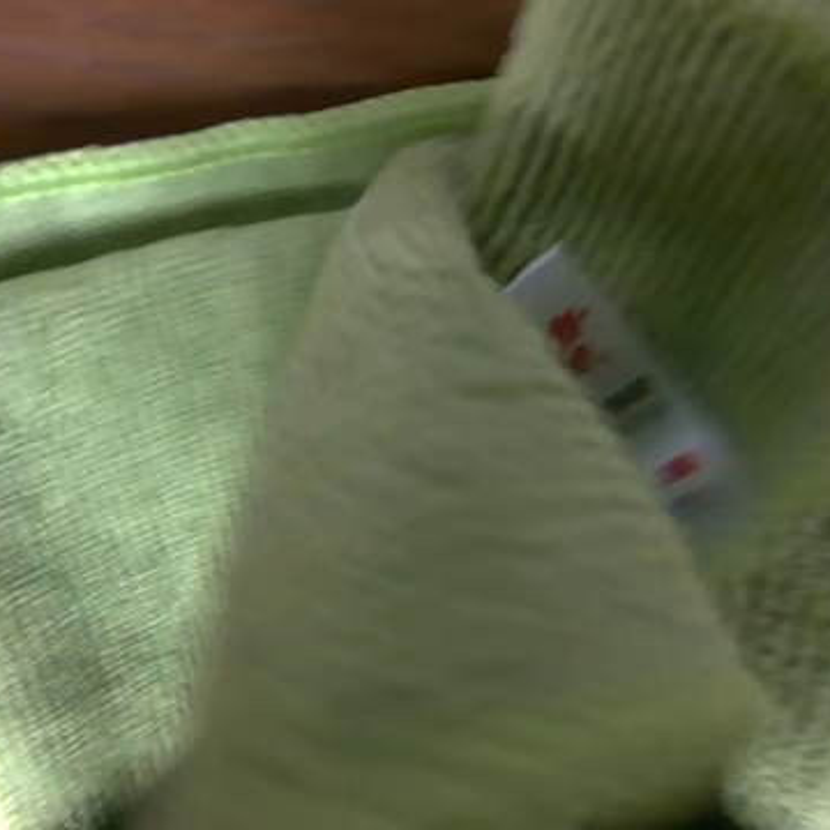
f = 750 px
To line the gripper up with the cloth at column 24, row 531, it needs to move 52 millimeters to the left.
To aim directly at the cloth at column 24, row 531, the end effector must shift, in its own camera frame, up.
Along the camera's viewing axis, the cloth at column 24, row 531 is 102 millimeters out.
